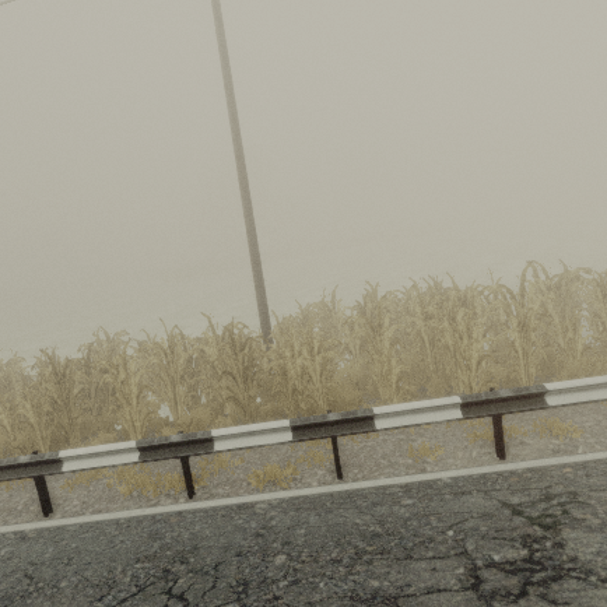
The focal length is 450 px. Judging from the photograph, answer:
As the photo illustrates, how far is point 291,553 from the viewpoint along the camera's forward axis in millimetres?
4370

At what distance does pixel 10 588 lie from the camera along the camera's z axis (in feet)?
14.0

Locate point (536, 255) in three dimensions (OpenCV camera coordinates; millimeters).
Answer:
(14000, -2936, 28754)

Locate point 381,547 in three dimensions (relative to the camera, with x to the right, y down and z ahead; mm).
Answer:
(708, 2299, 4318)

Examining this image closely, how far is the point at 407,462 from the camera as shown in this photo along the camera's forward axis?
20.2 feet

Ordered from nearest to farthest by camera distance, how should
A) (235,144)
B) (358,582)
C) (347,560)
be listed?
(358,582) < (347,560) < (235,144)

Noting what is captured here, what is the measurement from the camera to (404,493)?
205 inches

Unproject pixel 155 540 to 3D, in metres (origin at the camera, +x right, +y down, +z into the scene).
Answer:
(-1.64, 2.62, 4.82)

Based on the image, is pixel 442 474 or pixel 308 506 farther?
pixel 442 474

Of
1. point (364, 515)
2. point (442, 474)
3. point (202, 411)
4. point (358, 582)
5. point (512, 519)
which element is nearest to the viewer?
point (358, 582)

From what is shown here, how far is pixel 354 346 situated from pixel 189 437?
5.41 m

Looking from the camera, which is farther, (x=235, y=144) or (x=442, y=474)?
(x=235, y=144)

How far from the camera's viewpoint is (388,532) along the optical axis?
4532mm

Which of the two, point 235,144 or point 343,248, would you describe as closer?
point 235,144

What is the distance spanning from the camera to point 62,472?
5.50 m

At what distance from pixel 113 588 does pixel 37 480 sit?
2418 millimetres

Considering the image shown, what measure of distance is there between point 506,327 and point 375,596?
5.72 metres

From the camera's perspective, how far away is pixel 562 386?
5.55 meters

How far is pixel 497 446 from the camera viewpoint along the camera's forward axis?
5976 mm
